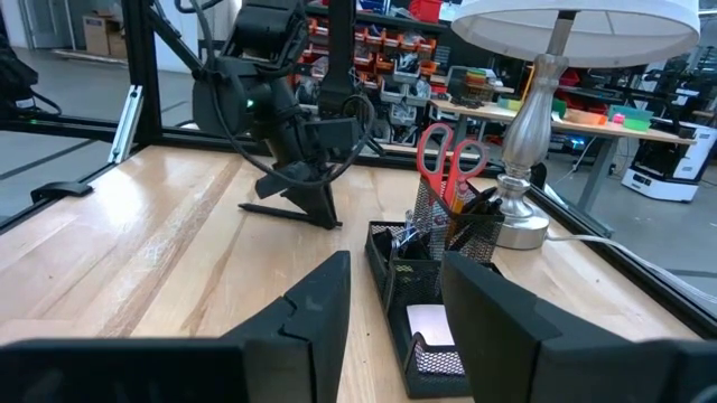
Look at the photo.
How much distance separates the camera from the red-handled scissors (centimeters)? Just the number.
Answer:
40.6
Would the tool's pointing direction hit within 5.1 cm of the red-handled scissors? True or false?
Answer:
false
